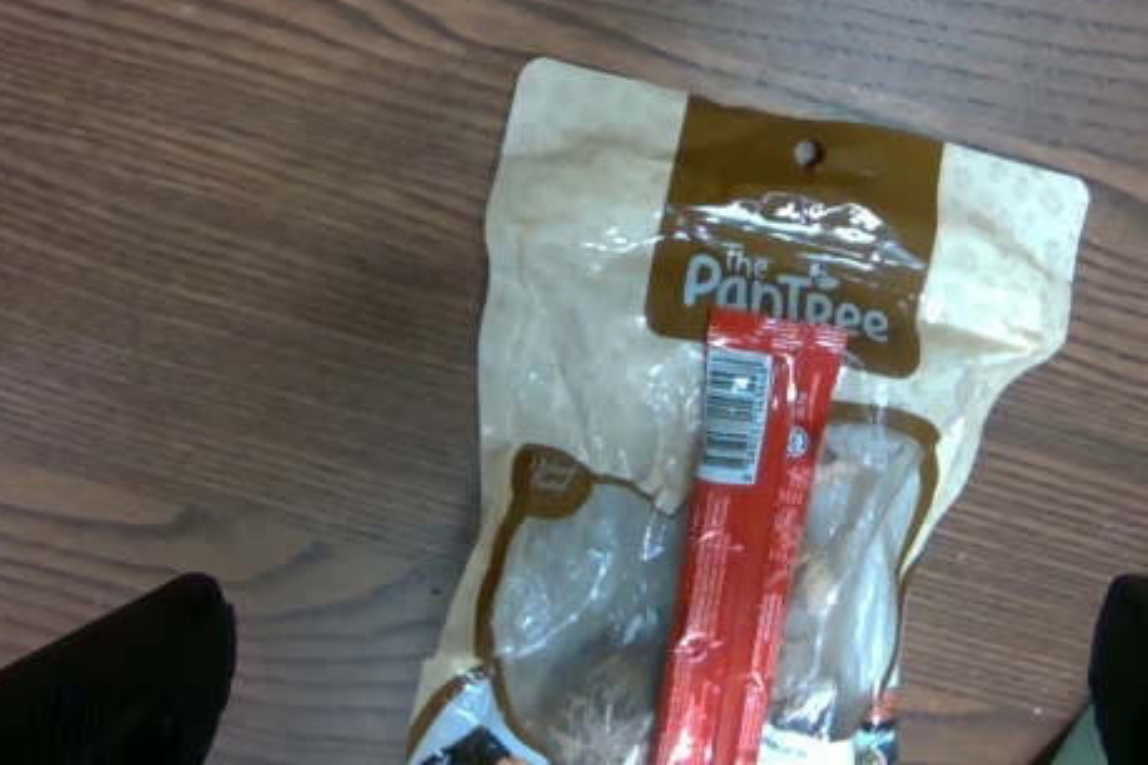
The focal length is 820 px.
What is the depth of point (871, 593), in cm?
22.4
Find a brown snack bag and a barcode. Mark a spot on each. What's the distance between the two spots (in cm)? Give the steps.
Brown snack bag: at (683, 204), depth ~ 20.2 cm
Barcode: at (738, 369), depth ~ 19.7 cm
Offset in the image plane ~ 4.3 cm
Depth offset = 20.2 - 19.7 = 0.5 cm
Straight-line distance = sqrt(offset in the image plane**2 + depth offset**2) = sqrt(4.3**2 + 0.5**2) = 4.3 cm
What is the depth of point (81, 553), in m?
0.243
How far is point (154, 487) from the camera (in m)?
0.239
